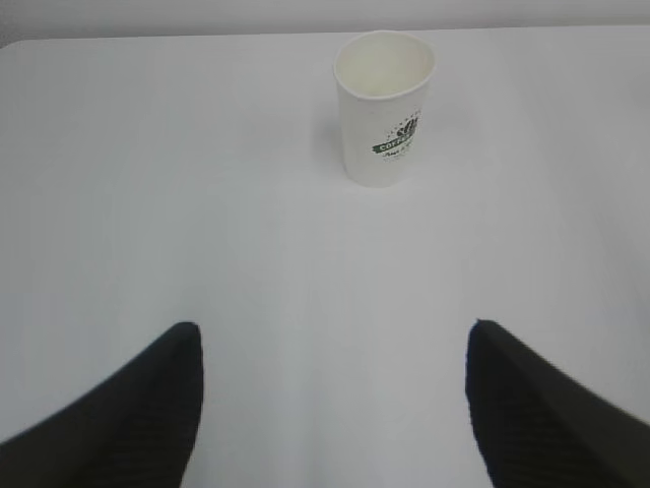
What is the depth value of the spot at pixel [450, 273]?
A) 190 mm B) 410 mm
B)
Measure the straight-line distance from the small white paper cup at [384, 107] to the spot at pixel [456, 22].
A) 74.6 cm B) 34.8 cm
B)
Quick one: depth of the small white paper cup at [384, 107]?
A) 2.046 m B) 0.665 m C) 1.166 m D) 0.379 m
D)
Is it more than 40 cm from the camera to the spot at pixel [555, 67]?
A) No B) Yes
B)
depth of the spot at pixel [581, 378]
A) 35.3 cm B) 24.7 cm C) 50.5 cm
A)
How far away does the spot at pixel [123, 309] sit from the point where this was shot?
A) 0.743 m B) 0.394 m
B)
